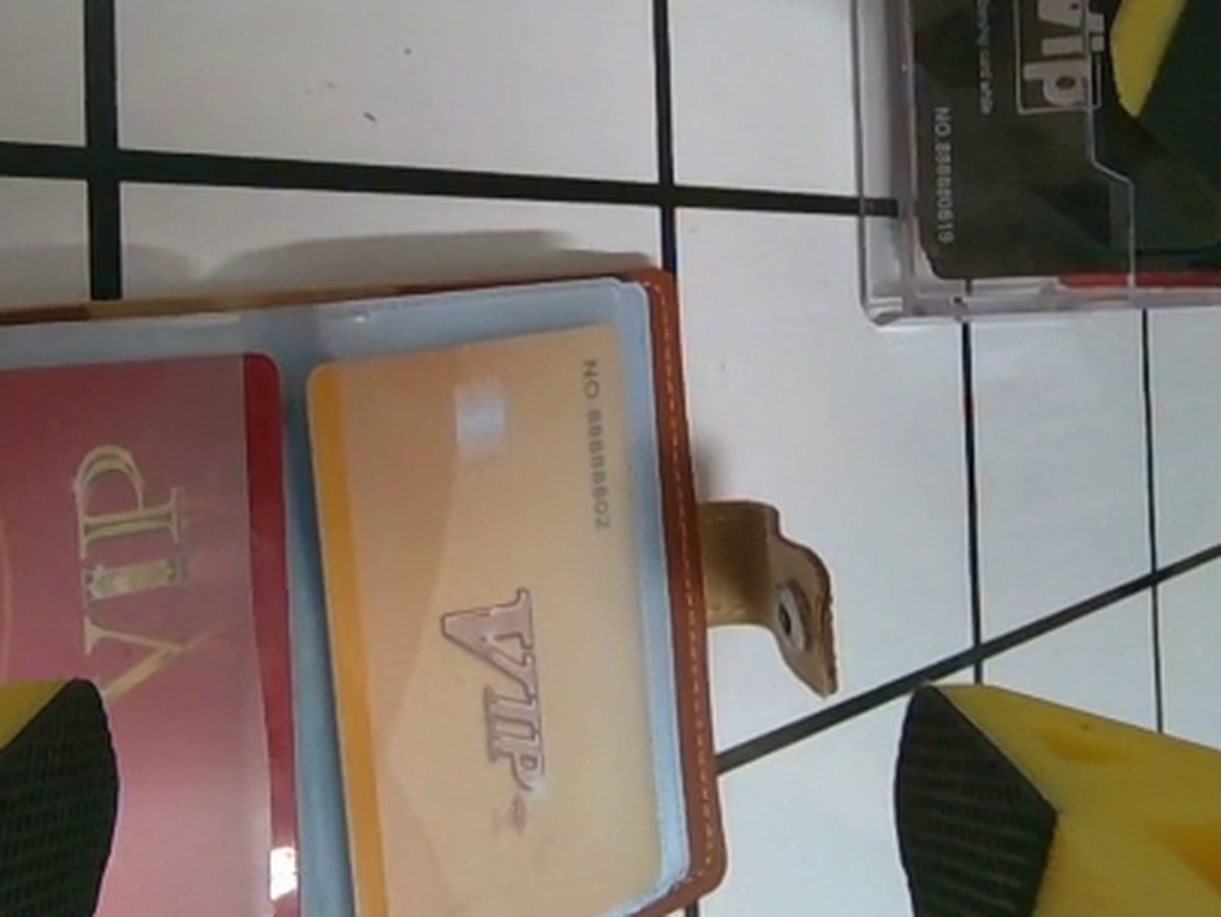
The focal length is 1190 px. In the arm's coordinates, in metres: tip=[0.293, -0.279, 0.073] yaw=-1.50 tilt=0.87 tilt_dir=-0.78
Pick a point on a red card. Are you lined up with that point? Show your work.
Red card: at (13, 539)
Spot straight below the gripper: (193, 634)
Gap right in the image: about -0.020 m
Gap up in the image: about 0.012 m
Image right, in the arm's axes = (cos(yaw), sin(yaw)) = (cos(-1.50), sin(-1.50)) = (0.071, -0.997)
Image up, in the arm's axes = (-sin(yaw), cos(yaw)) = (0.997, 0.071)
Move = gap right * image right + gap up * image up = -0.020 * (0.071, -0.997) + 0.012 * (0.997, 0.071) = (0.011, 0.021) m
Goal = tip + move = (0.293, -0.279) + (0.011, 0.021) = (0.304, -0.258) m
Distance to move = sqrt(0.011^2 + 0.021^2) = 0.024 m
Lined up (within 0.02 m)? 0.024 >= 0.02, so no
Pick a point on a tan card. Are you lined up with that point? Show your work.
Tan card: at (494, 599)
Spot straight below the gripper: (193, 634)
Gap right in the image: about 0.044 m
Gap up in the image: about -0.001 m
Image right, in the arm's axes = (cos(yaw), sin(yaw)) = (cos(-1.50), sin(-1.50)) = (0.071, -0.997)
Image up, in the arm's axes = (-sin(yaw), cos(yaw)) = (0.997, 0.071)
Move = gap right * image right + gap up * image up = 0.044 * (0.071, -0.997) + (-0.001) * (0.997, 0.071) = (0.002, -0.044) m
Goal = tip + move = (0.293, -0.279) + (0.002, -0.044) = (0.295, -0.323) m
Distance to move = sqrt(0.002^2 + (-0.044)^2) = 0.044 m
Lined up (within 0.02 m)? 0.044 >= 0.02, so no
